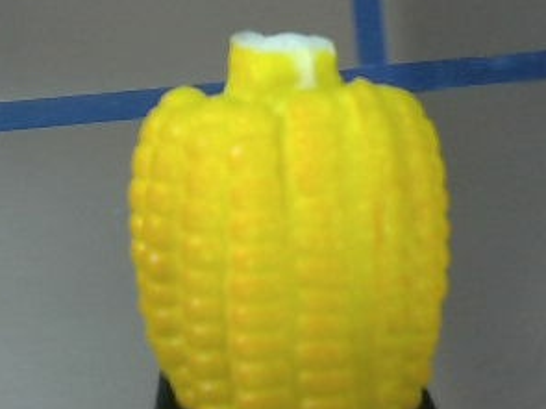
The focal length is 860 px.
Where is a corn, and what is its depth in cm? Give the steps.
Pixel: (287, 195)
Endpoints: (139, 289), (445, 289)
Size in pixels = 445 - 139 = 306 px
Physical size ~ 4.5 cm
Depth = focal length * physical size / size in pixels = 860 * 4.5 / 306 = 12.6 cm
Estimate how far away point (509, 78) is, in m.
0.293
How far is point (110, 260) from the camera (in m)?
0.295
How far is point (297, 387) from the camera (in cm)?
11.9
